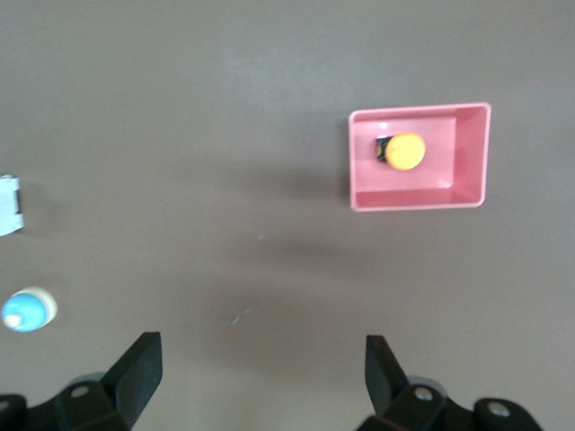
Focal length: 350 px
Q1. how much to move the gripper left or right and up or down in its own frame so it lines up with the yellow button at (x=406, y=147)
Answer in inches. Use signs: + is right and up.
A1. +5, +4

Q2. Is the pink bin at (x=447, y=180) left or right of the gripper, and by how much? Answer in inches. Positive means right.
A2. +8

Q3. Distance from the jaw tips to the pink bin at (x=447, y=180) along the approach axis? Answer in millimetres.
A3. 286

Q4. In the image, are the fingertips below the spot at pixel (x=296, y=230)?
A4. yes

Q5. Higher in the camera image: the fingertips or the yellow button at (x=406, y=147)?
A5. the yellow button at (x=406, y=147)

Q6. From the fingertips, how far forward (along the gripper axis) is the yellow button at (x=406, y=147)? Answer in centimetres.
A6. 21

